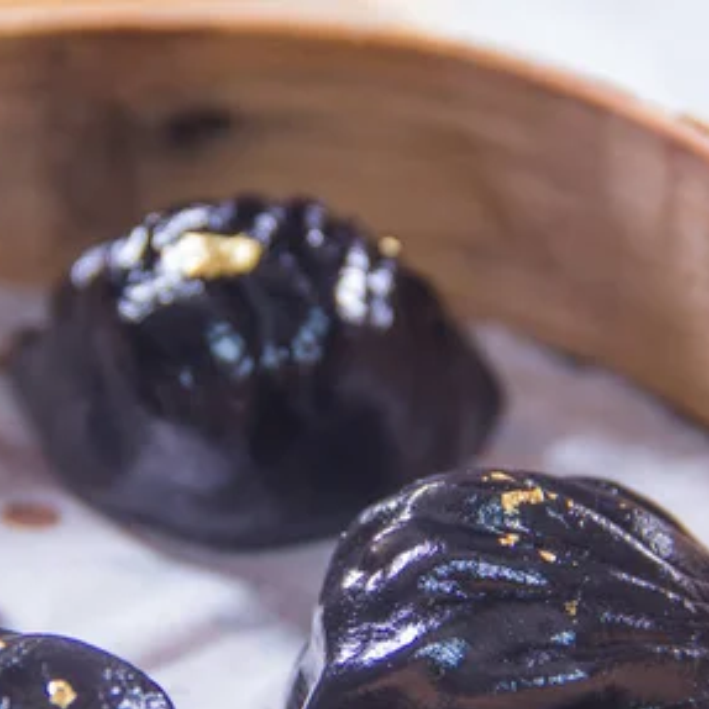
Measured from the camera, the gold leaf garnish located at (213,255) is 34.7 cm away.
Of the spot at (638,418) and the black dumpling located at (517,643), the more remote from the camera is the spot at (638,418).
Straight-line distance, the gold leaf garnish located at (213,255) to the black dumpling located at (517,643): 7.9 cm.
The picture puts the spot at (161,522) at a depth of 35.2 cm.
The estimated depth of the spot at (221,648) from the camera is 33.2 cm.
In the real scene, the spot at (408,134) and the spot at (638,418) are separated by 5.0 cm, point to point.
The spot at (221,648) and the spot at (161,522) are 2.6 cm apart.
